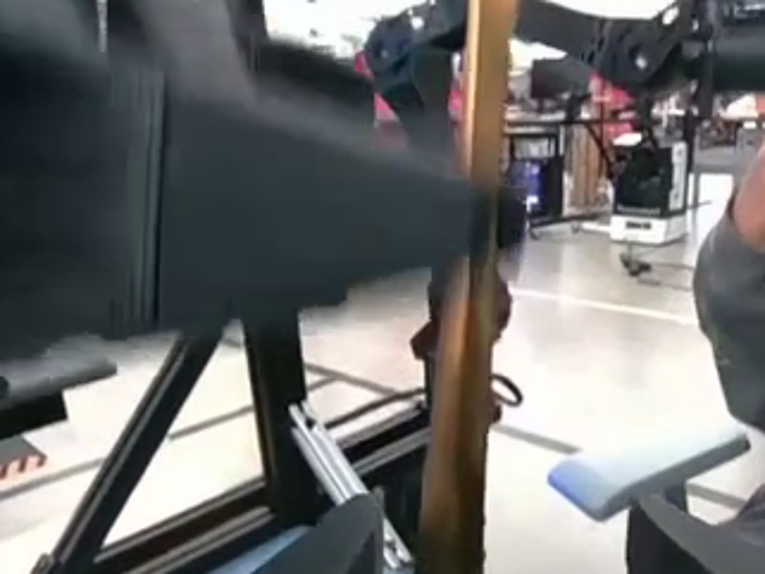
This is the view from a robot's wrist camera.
How would you describe where the gold-tan utensil at column 461, row 387 is, relative to the fingers, on all three gripper axes, in cm? Return JSON. Count right and down and forward as positive.
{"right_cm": -0.7, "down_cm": -2.5, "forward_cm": -1.1}
